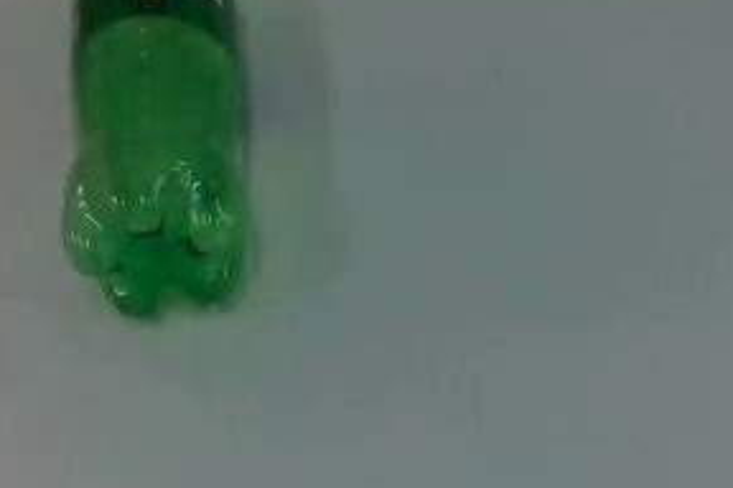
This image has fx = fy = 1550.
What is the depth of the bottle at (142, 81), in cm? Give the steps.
Real size ≈ 6.0 cm
Edge pixels: (75, 81), (243, 81)
Size in the image = 243 − 75 = 168 px
Distance = focal length × real size / size in the image = 1550 × 6.0 / 168 = 55.4 cm
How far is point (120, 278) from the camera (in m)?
0.528
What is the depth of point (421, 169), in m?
0.592
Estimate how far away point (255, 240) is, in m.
0.570
